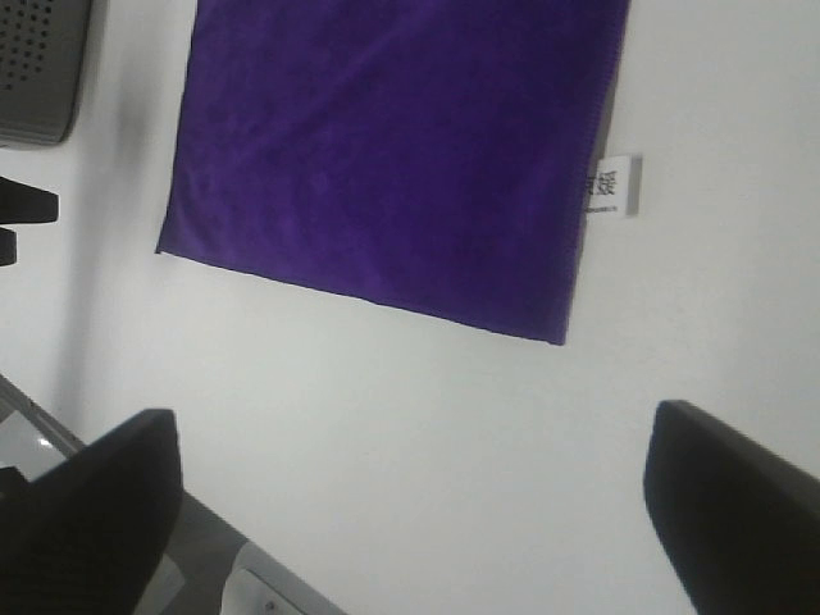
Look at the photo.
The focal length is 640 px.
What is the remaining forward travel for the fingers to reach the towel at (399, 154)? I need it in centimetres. 23.7 centimeters.
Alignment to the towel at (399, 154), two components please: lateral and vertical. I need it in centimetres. Left by 0.1 centimeters; up by 1.7 centimeters.
